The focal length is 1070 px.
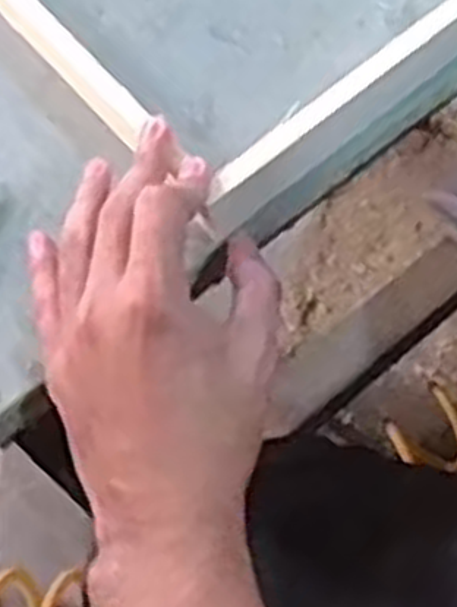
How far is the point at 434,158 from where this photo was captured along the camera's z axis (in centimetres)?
101.4

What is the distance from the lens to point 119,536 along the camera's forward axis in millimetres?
384

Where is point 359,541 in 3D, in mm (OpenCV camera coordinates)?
(63, 112, 517)

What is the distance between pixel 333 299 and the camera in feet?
3.143

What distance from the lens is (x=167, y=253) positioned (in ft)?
1.292

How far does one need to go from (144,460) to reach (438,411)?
1.747 ft

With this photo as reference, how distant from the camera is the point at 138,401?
1.270 feet

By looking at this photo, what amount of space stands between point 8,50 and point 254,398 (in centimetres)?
21.7

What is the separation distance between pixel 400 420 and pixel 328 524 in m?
0.375

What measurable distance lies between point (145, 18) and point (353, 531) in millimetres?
267

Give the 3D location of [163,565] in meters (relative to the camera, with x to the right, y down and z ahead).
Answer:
(-0.021, 0.086, 0.372)

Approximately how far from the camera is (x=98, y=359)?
397mm

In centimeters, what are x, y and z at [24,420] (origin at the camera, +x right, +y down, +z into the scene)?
(-8.1, 4.6, 44.8)

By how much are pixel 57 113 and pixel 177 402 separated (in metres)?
0.172

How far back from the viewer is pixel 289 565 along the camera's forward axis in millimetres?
518

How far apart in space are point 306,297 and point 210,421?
568 millimetres

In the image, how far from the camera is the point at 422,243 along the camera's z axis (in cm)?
97.0

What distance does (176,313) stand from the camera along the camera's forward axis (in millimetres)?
390
